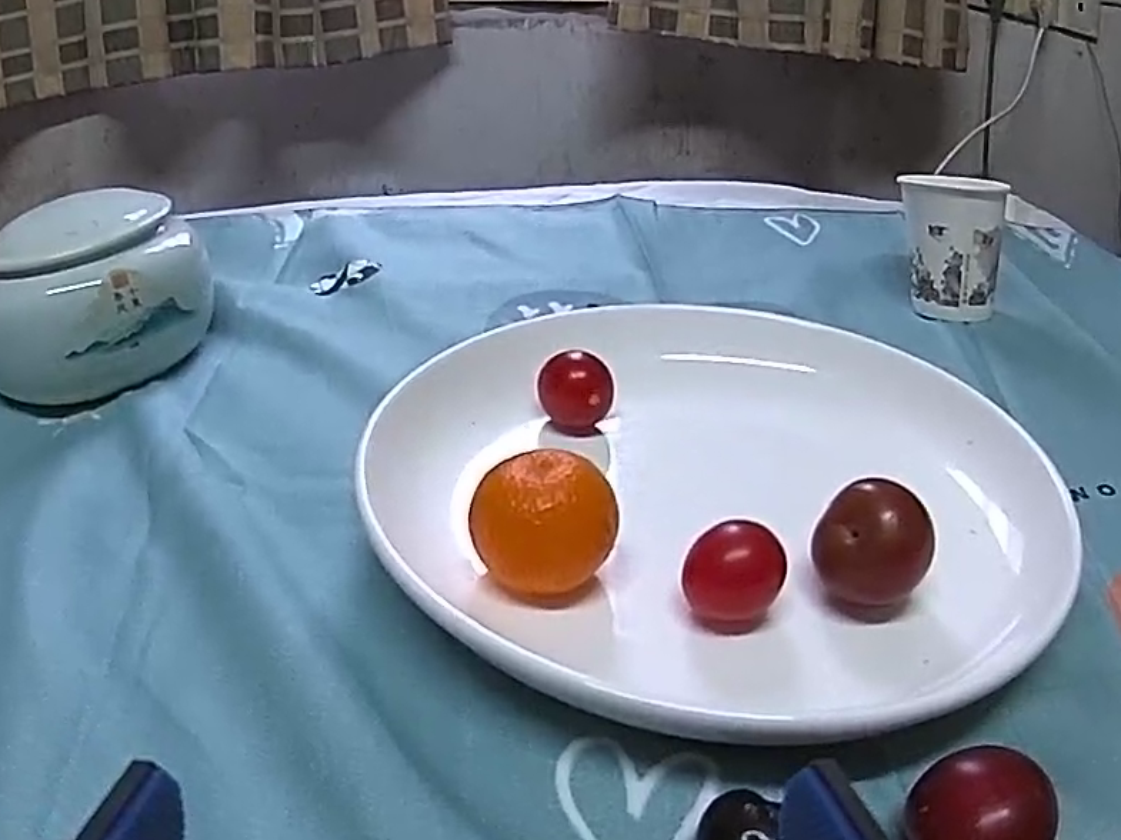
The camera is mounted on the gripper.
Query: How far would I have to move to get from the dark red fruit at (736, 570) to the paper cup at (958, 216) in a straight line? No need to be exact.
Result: 33 centimetres
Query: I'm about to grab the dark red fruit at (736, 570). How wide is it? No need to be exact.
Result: 3 centimetres
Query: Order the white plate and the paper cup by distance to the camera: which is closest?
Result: The white plate
